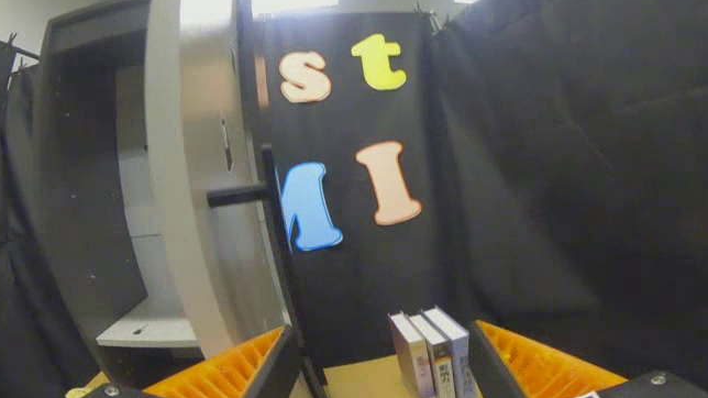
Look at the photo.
- Quick one: depth of the surface at x=327, y=302?
- 1090mm
- Quick one: depth of the surface at x=469, y=207?
- 1129mm
- Quick one: depth of the surface at x=469, y=22?
- 1078mm
